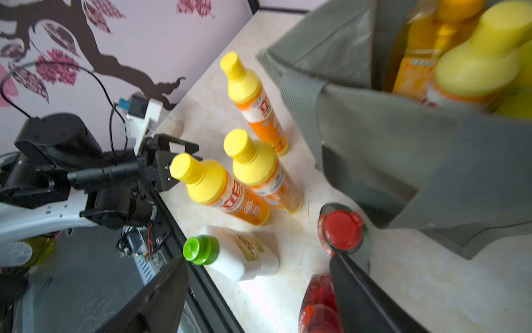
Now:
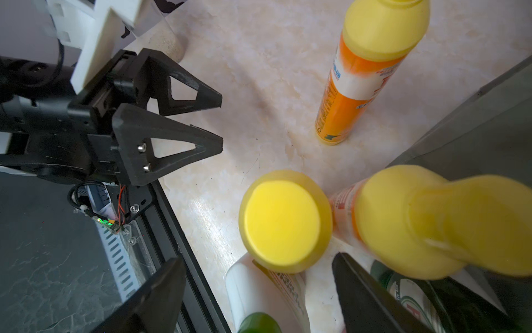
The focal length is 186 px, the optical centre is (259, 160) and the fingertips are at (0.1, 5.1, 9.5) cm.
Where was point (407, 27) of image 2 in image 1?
[246, 85]
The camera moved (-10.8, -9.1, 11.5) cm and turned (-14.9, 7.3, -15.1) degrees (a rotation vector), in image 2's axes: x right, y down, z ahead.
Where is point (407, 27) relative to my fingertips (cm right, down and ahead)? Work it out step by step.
Match in image 1: (246, 85)
Lens distortion: small
With the camera's turn undone = (246, 85) rotated by (14.9, -7.3, 15.1) degrees = (249, 15)
Parallax in x = 249 − 407 = -158 px
Pixels from centre = 249 − 259 = -10 px
Depth = (focal length × move right − pixels from centre × move ahead) / parallax = (186 × (-10.8) − (-10) × 11.5) / (-158) = (-2008.8 − (-115)) / (-158) = -1893.8 / (-158) = 12.0 cm
Right of the camera ≈ 9.6 cm
Down from the camera ≈ -8.0 cm
From the fingertips = (right, down, depth) − fingertips = (9.6, -8.0, 12.0) − (0.1, 5.1, 9.5) = (9.5, -13.1, 2.5) cm
Would the fingertips close on that exact spot? no
